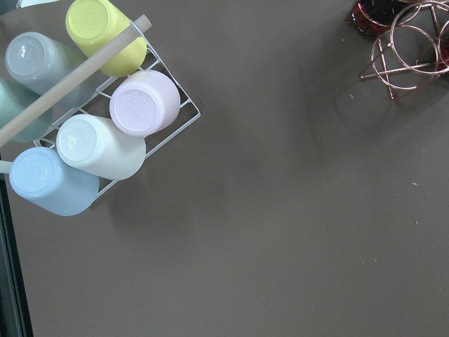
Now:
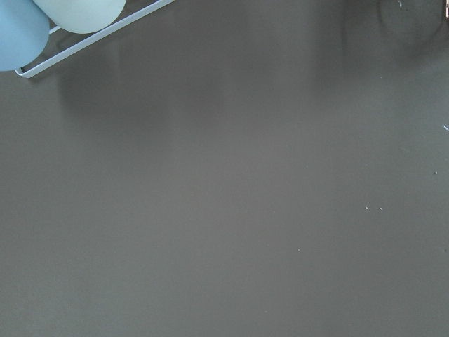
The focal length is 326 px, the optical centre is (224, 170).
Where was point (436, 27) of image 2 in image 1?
[386, 107]
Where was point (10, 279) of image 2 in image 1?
out of view
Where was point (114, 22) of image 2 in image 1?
[141, 155]
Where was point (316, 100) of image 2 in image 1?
[301, 182]
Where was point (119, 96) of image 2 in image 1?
[152, 207]
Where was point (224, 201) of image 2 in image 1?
[242, 274]
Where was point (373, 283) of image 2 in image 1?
[384, 327]
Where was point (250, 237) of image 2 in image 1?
[269, 301]
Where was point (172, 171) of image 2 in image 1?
[199, 257]
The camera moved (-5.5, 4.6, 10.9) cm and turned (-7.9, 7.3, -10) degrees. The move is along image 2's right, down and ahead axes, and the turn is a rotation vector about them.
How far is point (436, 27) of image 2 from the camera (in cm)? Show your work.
Same point in image 1: (386, 107)
Lens distortion: small
Corrected for the turn = (386, 107) rotated by (7.9, -7.3, 10) degrees = (353, 89)
Shift in x = 353 - 436 = -83 px
Pixels from centre = 353 - 224 = 129 px
Depth = (focal length * move right - pixels from centre * move ahead) / shift = (326 * (-5.5) - 129 * 10.9) / (-83) = (-1793 - 1406.1) / (-83) = -3199.1 / (-83) = 38.5 cm
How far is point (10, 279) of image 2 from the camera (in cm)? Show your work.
Same point in image 1: out of view, so can't triangulate
Estimated depth ≈ 36.9 cm
